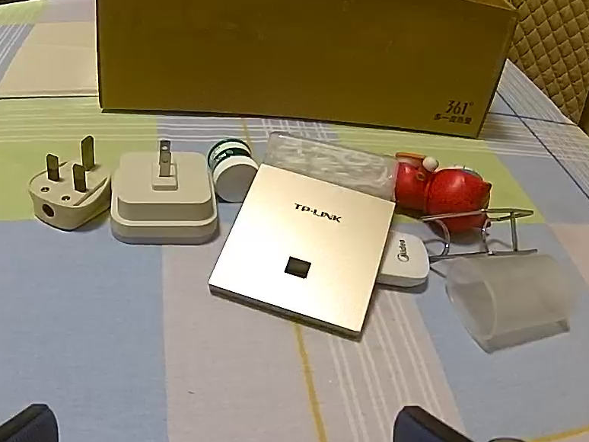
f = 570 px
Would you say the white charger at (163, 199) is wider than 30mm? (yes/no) yes
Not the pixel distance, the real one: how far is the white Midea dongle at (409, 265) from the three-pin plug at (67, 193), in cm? 20.8cm
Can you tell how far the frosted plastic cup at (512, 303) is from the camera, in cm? 29.2cm
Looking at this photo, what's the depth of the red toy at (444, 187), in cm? 34.4cm
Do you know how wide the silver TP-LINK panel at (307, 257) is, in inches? 3.4in
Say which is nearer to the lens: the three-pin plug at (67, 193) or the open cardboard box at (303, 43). the three-pin plug
